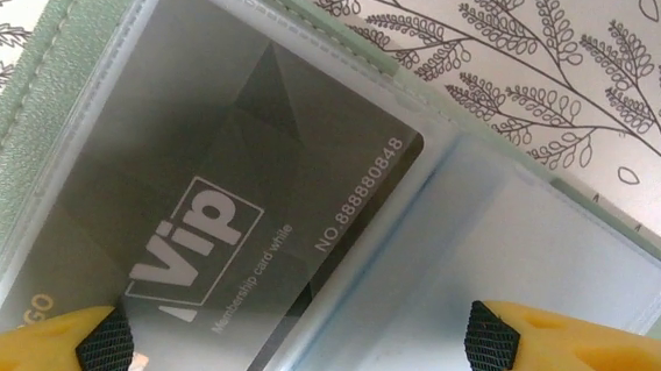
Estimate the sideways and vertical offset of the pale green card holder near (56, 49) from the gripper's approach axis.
4.3 centimetres to the left, then 5.4 centimetres up.

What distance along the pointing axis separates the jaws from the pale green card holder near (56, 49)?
Approx. 1.2 centimetres.

